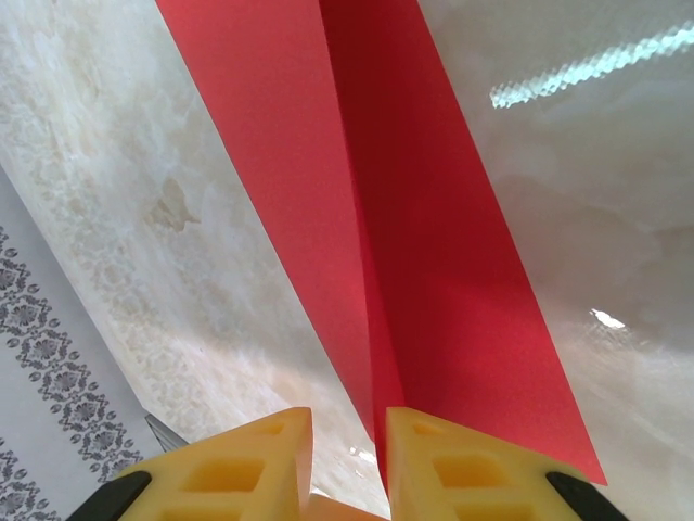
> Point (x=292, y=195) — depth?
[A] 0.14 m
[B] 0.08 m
[A] 0.14 m
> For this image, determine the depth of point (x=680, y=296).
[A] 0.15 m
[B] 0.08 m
[B] 0.08 m
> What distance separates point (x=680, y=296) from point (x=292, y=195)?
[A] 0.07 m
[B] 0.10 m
[B] 0.10 m
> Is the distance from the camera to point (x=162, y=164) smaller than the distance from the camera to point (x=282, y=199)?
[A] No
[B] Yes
[A] No
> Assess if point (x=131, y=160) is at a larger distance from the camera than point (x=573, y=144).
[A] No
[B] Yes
[B] Yes
